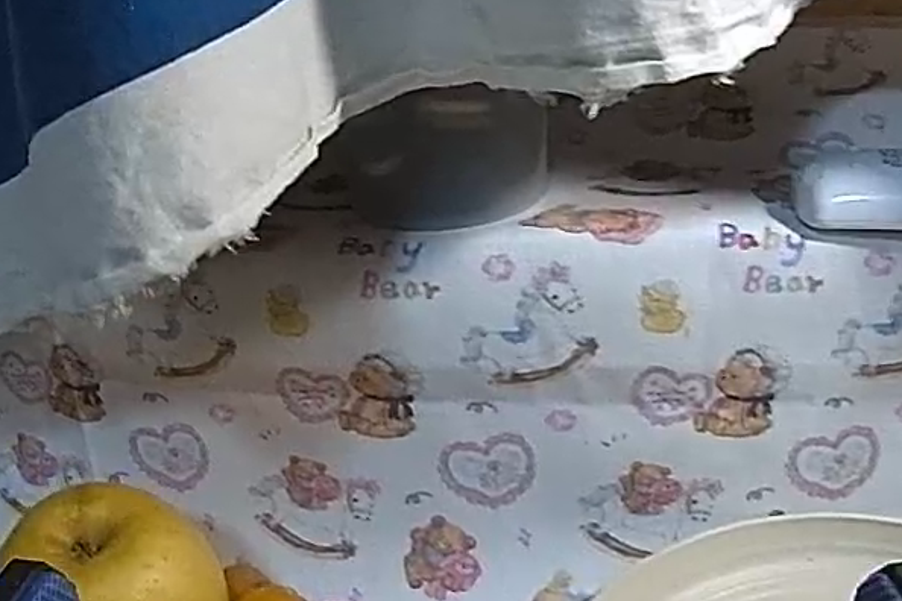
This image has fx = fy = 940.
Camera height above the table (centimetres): 24.9
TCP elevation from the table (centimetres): 16.5
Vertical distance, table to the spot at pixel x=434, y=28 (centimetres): 21.8
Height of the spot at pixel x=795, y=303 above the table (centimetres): 11.8
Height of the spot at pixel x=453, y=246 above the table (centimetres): 14.0
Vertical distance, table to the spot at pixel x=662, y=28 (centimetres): 21.9
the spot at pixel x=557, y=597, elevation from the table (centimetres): 0.0
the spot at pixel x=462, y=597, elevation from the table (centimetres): 0.0
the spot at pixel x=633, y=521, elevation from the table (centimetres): 2.8
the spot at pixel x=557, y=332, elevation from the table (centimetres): 11.1
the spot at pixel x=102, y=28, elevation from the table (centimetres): 23.6
